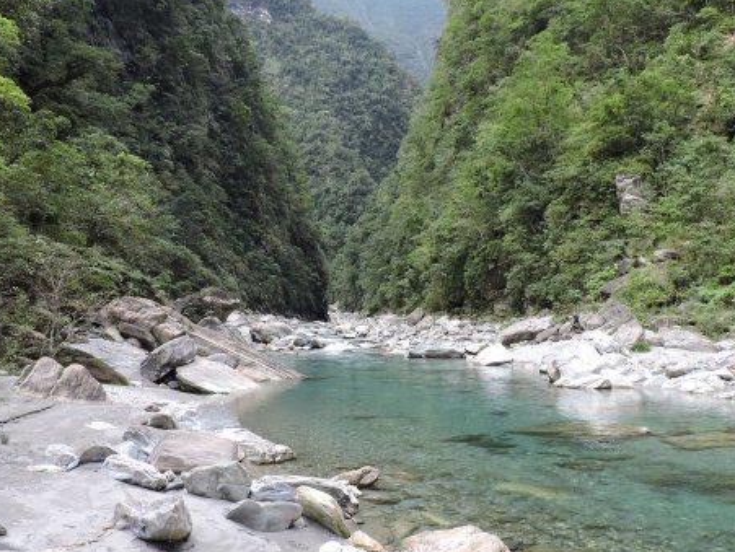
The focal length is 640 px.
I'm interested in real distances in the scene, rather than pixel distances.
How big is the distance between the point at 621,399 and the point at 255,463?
7.04 m

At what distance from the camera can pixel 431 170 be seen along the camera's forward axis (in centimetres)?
4384

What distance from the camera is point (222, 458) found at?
236 inches

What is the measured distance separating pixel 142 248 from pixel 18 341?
373 inches

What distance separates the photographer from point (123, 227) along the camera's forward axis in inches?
712

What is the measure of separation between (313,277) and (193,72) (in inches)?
654

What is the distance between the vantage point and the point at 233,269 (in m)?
33.6

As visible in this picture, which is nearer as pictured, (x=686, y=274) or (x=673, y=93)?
(x=686, y=274)

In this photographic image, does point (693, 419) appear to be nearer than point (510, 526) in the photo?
No

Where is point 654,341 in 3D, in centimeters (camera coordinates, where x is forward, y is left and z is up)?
(1540, -688, -157)

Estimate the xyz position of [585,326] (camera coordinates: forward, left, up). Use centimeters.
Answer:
(1925, -654, -152)

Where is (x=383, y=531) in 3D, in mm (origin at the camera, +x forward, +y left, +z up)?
(4880, -126, -1966)

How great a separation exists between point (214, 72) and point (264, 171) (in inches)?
263

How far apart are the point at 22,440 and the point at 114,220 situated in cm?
1256

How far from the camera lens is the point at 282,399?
11623 millimetres

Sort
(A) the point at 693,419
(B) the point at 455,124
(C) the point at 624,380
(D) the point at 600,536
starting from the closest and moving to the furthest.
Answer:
(D) the point at 600,536, (A) the point at 693,419, (C) the point at 624,380, (B) the point at 455,124

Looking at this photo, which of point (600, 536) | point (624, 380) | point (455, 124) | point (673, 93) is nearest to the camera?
point (600, 536)

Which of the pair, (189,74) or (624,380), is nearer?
(624,380)

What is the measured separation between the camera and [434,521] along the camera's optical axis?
5065mm

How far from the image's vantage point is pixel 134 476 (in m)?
5.09

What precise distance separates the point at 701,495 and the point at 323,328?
30.9 meters

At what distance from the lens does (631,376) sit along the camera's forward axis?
12.8 meters

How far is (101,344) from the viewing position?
46.4 feet
